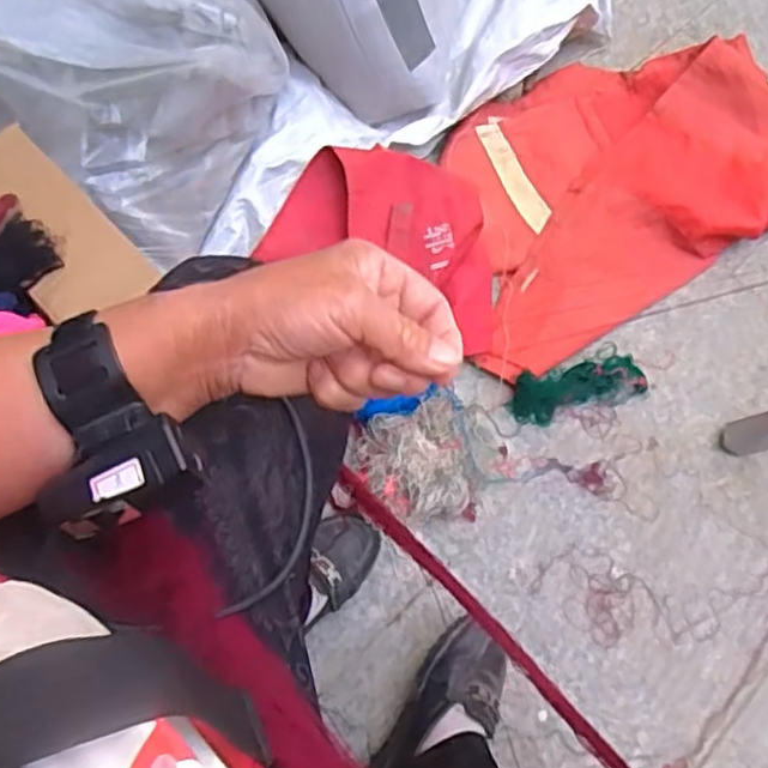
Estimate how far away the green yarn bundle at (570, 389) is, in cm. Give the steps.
Edges: (509, 405), (645, 374)
Physical size ~ 16.5 cm
Apparent size = sqrt((645 - 509)**2 + (405 - 374)**2) = 139 px
Focal length ~ 790 px
Depth = focal length * physical size / apparent size = 790 * 16.5 / 139 = 93.8 cm
